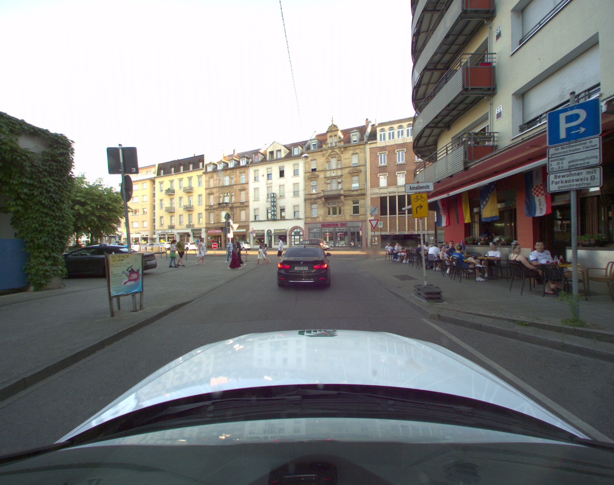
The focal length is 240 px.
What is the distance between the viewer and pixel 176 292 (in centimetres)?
763

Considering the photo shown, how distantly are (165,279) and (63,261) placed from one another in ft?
10.2

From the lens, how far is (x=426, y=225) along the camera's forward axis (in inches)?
1319

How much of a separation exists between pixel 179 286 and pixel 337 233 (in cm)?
3545

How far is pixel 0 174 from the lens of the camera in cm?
657

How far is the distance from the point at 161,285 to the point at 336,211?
1519 inches

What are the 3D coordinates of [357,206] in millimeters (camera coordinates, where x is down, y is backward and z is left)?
(-6826, -44974, -9707)

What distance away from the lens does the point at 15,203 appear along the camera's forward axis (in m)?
7.03

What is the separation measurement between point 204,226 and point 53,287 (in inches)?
1778

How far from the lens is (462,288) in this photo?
687 cm

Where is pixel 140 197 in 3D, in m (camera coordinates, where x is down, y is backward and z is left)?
(-11.05, -59.87, 40.99)

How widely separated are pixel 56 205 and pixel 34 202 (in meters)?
0.52

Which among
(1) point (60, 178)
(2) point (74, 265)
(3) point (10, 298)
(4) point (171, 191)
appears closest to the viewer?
(3) point (10, 298)

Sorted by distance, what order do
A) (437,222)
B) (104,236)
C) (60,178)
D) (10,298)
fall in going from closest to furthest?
(10,298) < (60,178) < (437,222) < (104,236)

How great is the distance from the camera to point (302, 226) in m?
41.7

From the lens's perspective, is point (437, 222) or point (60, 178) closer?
point (60, 178)

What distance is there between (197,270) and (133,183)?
8.59 meters

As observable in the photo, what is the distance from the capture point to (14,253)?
7.10 meters

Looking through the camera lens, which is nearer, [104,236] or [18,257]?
[18,257]

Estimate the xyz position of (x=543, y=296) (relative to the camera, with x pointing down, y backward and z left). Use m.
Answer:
(1.27, -5.52, -5.67)

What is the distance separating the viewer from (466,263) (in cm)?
793

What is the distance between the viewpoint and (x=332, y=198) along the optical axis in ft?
129
